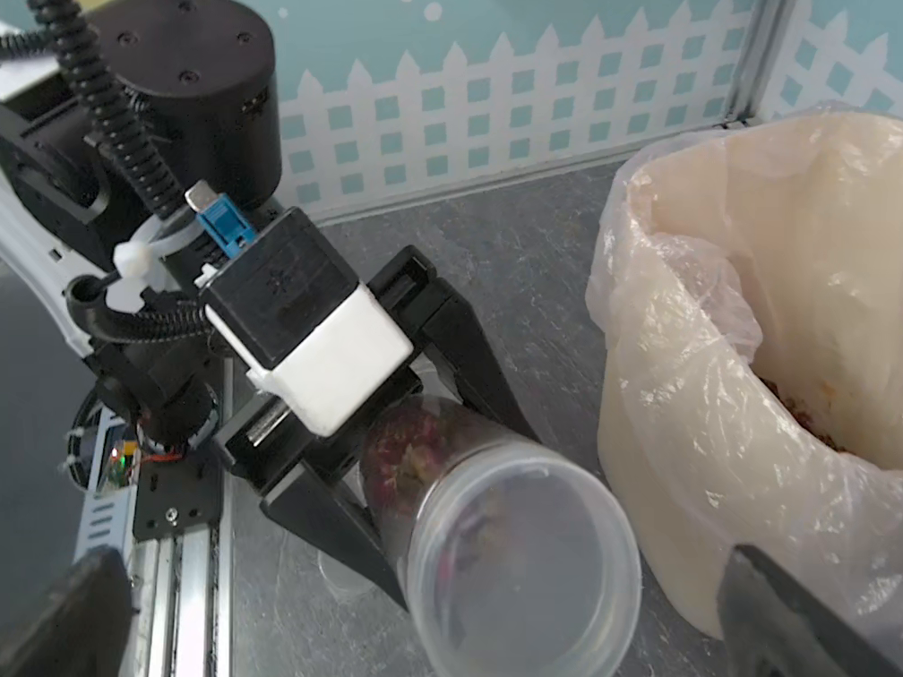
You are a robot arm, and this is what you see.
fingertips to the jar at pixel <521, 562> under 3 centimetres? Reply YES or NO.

NO

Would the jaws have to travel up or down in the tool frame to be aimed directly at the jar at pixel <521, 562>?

down

